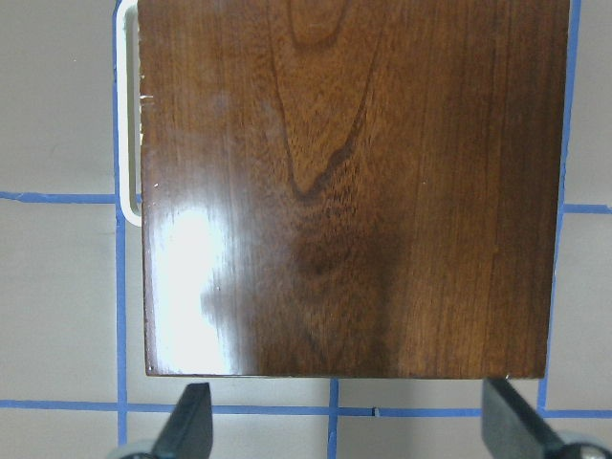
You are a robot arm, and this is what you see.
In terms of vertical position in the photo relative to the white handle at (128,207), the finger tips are further down.
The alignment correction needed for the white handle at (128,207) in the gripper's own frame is 14.7 cm left and 5.5 cm up.
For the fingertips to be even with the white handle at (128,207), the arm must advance 17.3 cm.
